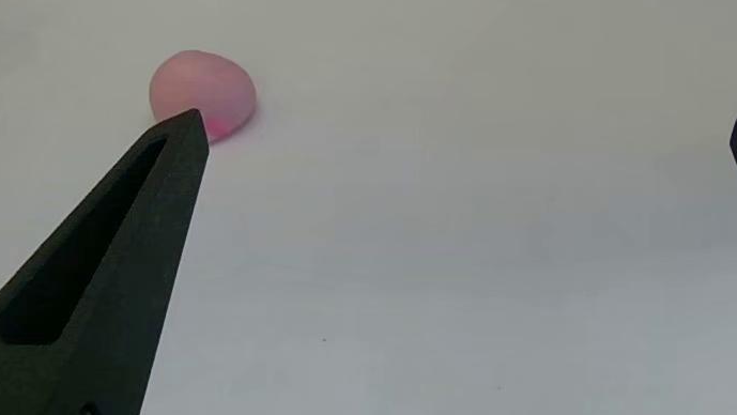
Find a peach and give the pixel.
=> column 202, row 92
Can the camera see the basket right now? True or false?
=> false
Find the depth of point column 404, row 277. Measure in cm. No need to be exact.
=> 35
